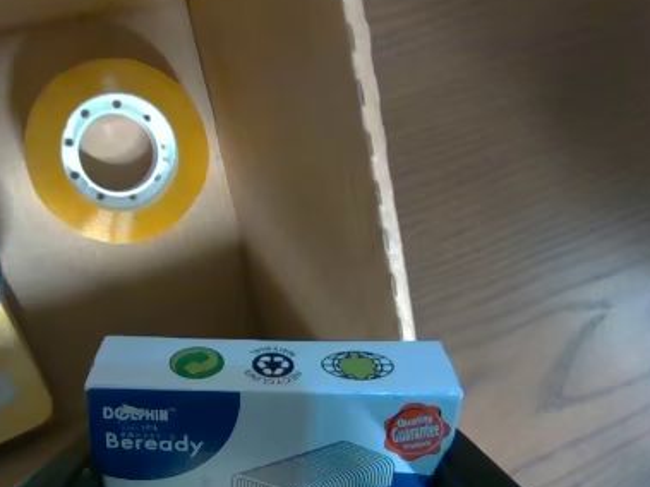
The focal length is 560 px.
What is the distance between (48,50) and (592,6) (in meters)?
0.233

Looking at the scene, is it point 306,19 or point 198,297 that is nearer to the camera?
point 306,19

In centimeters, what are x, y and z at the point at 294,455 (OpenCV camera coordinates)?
(-0.4, 3.0, 7.7)

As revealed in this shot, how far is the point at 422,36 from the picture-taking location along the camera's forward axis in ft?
0.749

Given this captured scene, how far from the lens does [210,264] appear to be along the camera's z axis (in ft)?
0.654

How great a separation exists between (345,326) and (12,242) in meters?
0.110

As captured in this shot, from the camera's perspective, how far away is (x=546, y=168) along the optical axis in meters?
0.270

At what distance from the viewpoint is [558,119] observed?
0.879 feet

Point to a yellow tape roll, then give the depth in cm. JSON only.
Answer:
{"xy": [119, 150], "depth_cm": 17.1}

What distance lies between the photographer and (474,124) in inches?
9.72

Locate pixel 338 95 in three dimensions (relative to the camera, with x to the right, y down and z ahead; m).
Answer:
(0.002, -0.030, 0.114)

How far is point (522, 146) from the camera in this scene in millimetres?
261

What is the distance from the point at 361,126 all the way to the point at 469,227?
156mm

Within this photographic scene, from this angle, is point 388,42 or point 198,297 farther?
point 388,42

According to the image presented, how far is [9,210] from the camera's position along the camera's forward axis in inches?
6.54

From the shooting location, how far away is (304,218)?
14.8cm

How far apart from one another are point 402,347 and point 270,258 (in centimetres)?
9.9

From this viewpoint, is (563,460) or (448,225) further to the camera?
(563,460)
